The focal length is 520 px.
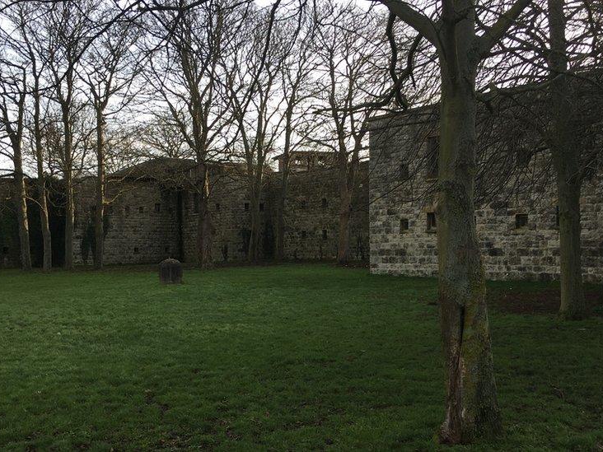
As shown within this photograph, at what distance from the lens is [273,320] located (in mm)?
10009

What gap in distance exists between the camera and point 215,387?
586cm

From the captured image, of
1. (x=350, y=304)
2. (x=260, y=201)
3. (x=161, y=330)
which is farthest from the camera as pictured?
(x=260, y=201)

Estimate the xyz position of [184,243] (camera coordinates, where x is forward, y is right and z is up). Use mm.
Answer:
(33194, -7587, -1126)

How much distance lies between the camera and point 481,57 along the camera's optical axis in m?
4.48

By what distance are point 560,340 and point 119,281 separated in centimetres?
1409

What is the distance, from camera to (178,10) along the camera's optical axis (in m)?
3.83

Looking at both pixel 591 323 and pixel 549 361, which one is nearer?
pixel 549 361

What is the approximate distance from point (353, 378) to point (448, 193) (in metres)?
2.94

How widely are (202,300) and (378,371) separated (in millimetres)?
7222

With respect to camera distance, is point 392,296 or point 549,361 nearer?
point 549,361

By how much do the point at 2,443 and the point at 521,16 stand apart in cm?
726

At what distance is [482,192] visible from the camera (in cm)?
940

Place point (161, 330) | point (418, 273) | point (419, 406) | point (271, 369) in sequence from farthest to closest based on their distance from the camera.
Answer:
point (418, 273), point (161, 330), point (271, 369), point (419, 406)

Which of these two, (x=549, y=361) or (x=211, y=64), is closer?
(x=211, y=64)

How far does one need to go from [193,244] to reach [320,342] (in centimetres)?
2557

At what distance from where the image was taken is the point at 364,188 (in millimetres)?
26269

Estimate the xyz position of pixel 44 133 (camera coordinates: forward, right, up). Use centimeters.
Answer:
(2040, -1039, 374)

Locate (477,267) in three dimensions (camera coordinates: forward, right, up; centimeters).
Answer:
(422, 141, -33)

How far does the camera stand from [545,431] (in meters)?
4.58

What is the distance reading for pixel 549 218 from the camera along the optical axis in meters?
15.3

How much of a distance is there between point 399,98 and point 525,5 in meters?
1.22

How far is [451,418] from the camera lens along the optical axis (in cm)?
420
